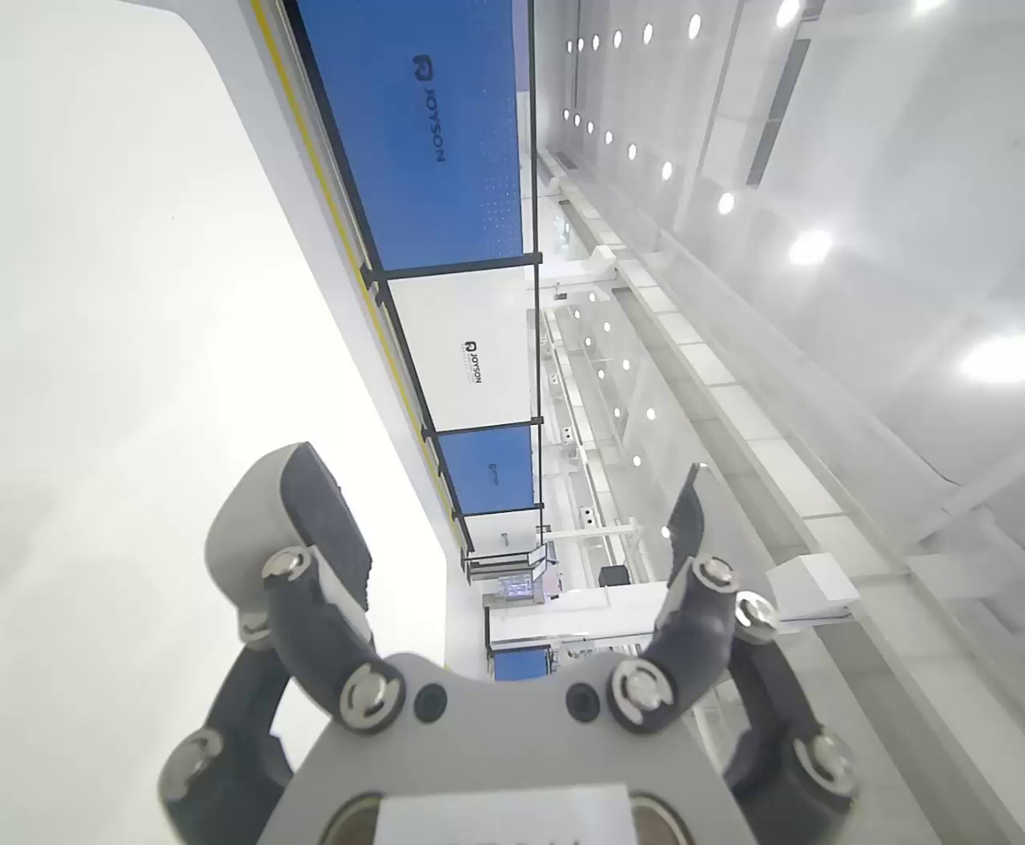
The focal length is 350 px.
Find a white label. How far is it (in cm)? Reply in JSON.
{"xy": [578, 814], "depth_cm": 4.6}
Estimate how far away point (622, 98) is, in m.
5.402
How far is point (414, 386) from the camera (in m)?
2.244
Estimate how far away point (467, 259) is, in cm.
184.3
